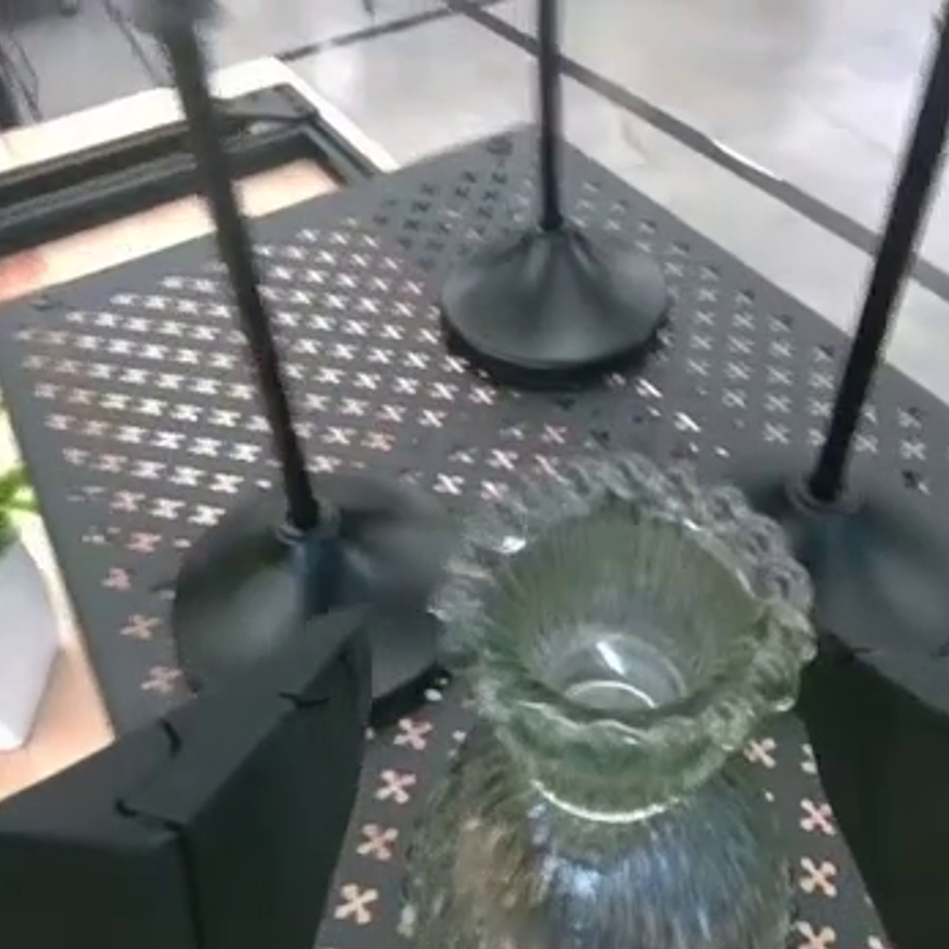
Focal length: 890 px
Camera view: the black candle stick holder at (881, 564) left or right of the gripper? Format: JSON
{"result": "right"}

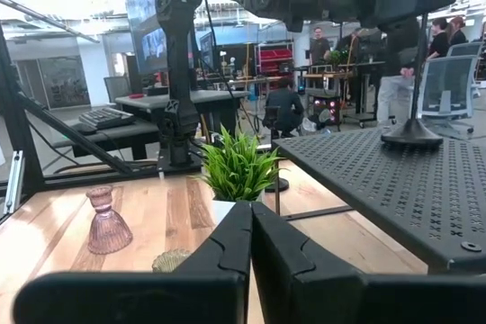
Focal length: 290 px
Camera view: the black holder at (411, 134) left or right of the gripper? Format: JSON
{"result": "right"}

